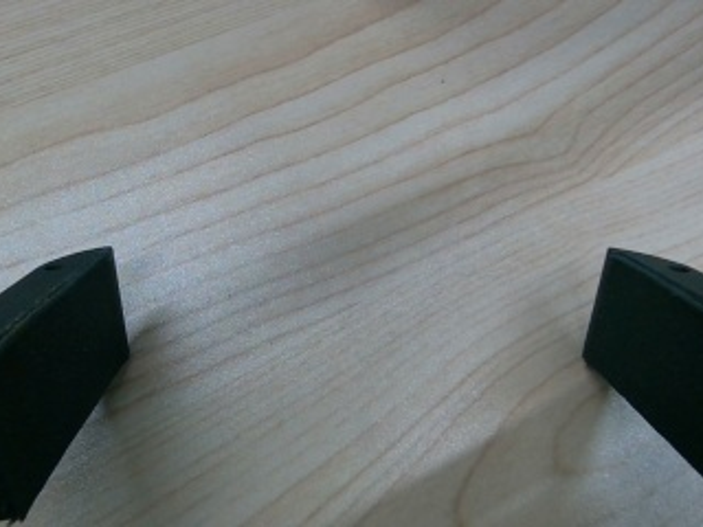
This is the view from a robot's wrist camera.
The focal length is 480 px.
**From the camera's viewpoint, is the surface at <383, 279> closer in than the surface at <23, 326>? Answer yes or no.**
No

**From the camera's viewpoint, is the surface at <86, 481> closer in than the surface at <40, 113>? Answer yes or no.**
Yes

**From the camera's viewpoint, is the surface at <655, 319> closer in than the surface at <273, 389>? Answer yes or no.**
Yes

